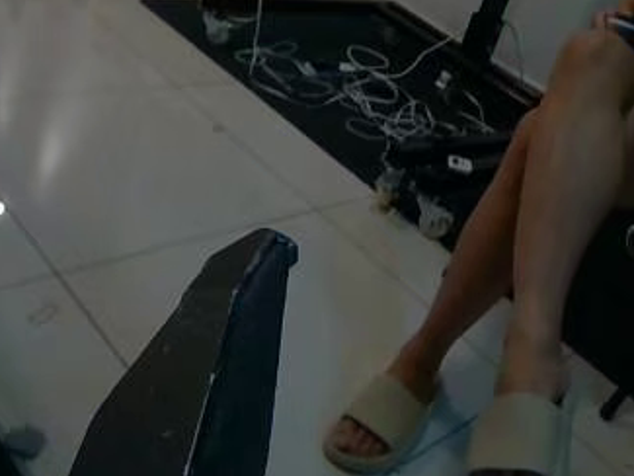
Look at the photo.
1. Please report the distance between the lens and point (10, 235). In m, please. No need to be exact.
1.3
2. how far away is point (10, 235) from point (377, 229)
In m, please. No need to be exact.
0.7
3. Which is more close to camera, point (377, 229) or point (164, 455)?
point (164, 455)
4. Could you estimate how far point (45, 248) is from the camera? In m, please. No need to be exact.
1.3
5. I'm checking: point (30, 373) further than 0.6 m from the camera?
yes
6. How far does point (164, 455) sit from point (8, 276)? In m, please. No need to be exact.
1.2
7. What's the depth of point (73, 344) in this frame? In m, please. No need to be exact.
1.1
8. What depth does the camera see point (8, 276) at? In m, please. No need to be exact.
1.2
